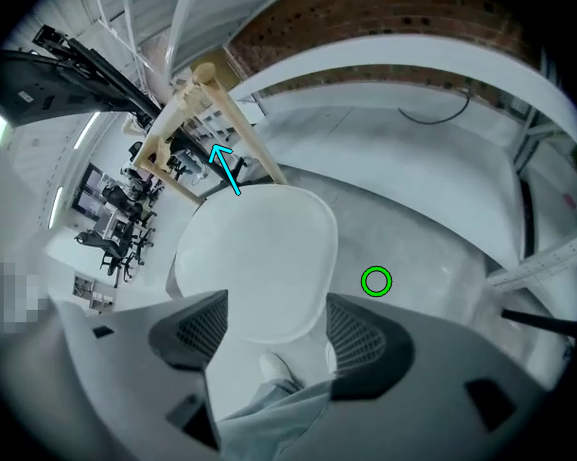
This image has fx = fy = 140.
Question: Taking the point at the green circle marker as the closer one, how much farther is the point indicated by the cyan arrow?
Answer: 1642 millimetres

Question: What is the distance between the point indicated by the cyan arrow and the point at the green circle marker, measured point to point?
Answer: 2884 millimetres

